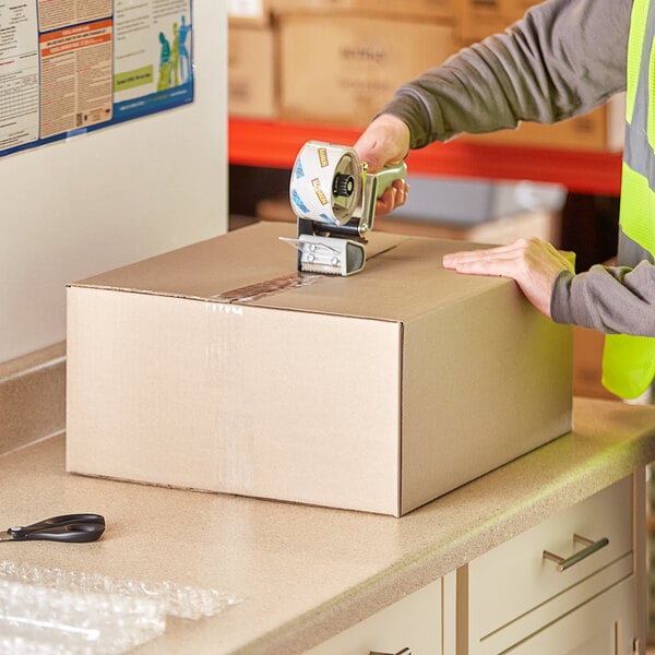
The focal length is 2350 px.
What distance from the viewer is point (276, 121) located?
5518 millimetres

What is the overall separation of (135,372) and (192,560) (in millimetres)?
329

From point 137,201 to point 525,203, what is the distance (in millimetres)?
2959

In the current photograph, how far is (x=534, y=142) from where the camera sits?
16.8 feet

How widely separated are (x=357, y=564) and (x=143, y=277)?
0.50m

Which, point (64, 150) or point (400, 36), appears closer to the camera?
point (64, 150)

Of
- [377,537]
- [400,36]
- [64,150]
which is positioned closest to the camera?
[377,537]

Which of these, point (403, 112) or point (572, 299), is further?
point (403, 112)

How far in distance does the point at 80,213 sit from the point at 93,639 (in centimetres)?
109

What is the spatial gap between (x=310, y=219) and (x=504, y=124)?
64 cm

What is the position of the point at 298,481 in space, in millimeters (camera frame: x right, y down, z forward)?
(-29, 155, 2359)

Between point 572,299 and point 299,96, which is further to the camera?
point 299,96

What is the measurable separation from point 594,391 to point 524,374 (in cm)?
259

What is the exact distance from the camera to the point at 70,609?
200cm

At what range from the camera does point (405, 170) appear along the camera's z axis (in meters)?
2.79

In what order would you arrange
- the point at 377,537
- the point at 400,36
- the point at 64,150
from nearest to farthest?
the point at 377,537, the point at 64,150, the point at 400,36

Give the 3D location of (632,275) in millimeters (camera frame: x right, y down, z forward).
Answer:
(319, -54, 2454)

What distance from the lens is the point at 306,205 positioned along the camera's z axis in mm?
2438

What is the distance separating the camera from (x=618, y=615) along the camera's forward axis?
287 cm

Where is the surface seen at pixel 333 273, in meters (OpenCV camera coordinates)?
(0.01, -0.06, 2.51)

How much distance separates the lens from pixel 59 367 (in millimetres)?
2827

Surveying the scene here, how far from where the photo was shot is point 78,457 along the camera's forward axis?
8.32ft

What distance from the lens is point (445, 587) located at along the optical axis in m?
2.33
